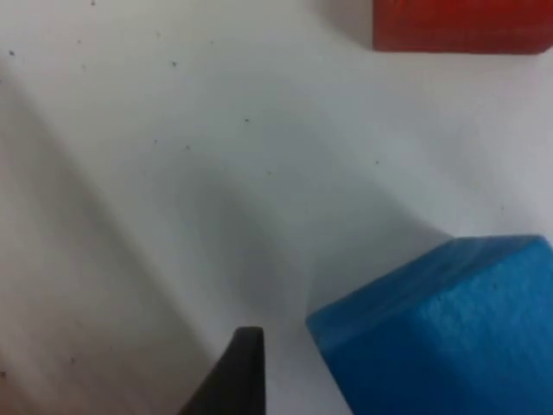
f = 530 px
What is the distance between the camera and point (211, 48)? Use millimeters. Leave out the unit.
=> 151
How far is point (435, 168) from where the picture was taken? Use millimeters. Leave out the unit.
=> 149
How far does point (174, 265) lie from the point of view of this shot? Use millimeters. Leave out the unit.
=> 148
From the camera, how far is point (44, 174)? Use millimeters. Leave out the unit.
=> 149
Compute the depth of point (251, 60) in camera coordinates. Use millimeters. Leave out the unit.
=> 151
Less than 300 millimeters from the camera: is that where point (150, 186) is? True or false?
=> True.
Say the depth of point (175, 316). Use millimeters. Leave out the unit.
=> 147
